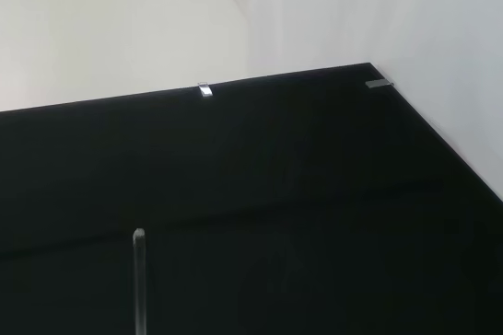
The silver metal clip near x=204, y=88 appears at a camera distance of 1029 mm.
